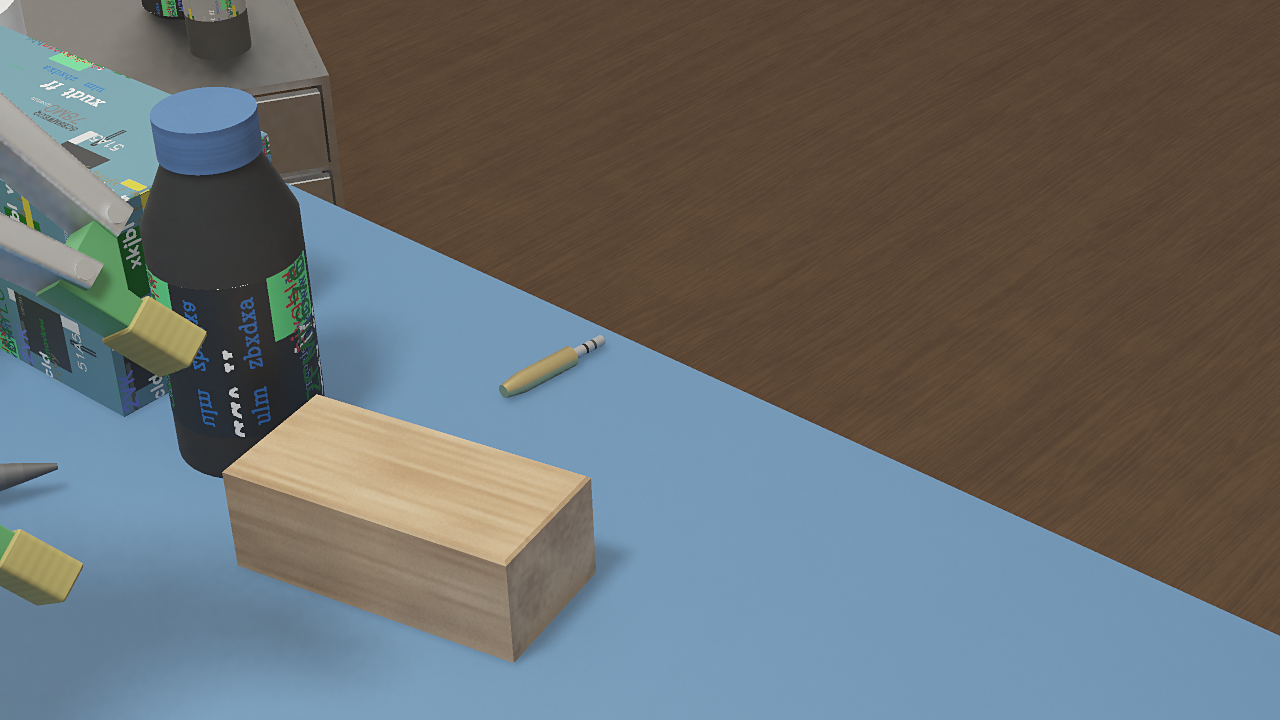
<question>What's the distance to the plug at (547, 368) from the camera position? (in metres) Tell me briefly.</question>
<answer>Close to 0.678 m.</answer>
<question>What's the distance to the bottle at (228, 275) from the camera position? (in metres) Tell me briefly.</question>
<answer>Close to 0.604 m.</answer>
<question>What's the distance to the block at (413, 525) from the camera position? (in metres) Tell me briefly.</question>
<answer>Close to 0.562 m.</answer>
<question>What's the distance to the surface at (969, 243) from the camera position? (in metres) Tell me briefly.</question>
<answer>Close to 2.638 m.</answer>
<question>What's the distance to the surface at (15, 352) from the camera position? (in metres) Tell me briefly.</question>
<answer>Close to 0.701 m.</answer>
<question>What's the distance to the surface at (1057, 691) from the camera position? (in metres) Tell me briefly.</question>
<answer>Close to 0.550 m.</answer>
